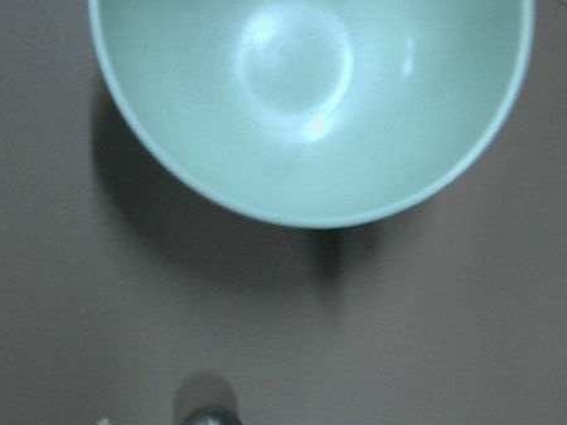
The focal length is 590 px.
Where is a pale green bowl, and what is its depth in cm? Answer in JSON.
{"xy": [316, 70], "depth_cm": 22.4}
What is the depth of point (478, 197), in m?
0.239
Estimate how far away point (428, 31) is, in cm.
21.1
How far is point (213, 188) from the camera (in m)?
0.168
